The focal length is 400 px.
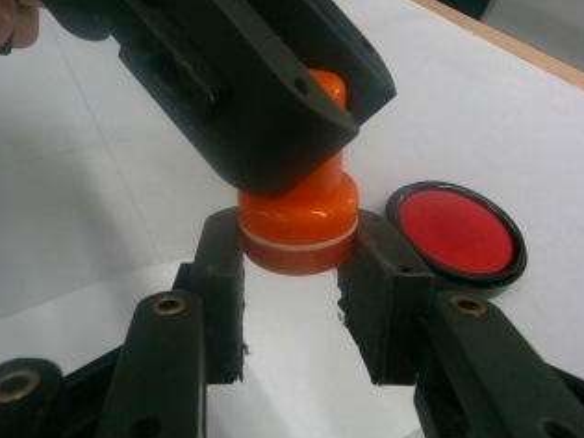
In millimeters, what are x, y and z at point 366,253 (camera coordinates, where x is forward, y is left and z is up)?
(86, -15, -7)

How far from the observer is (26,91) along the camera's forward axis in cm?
24.8

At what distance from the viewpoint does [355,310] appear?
92 mm

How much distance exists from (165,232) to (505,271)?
0.518 ft

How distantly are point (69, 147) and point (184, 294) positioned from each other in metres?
0.19

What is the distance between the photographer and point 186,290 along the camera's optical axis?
0.08 meters

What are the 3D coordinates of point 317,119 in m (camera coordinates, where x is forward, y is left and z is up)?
(0.074, -0.005, 0.018)

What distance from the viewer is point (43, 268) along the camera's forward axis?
16.7 cm

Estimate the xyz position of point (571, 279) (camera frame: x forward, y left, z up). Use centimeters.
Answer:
(21.2, -13.9, -3.0)

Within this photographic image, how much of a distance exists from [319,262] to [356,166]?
0.17 meters

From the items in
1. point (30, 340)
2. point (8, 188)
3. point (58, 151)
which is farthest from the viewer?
point (58, 151)

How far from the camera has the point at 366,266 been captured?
8.6 centimetres

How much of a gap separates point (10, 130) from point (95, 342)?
0.15 m

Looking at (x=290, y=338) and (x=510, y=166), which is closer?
(x=290, y=338)

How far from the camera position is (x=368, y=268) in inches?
3.33

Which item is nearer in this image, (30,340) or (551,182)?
(30,340)

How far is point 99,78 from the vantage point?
271 millimetres

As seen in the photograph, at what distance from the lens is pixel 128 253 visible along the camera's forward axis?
0.589 feet

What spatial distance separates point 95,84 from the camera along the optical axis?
266mm

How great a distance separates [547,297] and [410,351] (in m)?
0.16

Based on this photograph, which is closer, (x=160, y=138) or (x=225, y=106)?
(x=225, y=106)

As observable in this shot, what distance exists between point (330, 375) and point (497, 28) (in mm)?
1814

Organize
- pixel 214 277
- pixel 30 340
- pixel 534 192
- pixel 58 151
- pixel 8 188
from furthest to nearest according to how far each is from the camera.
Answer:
1. pixel 534 192
2. pixel 58 151
3. pixel 8 188
4. pixel 30 340
5. pixel 214 277
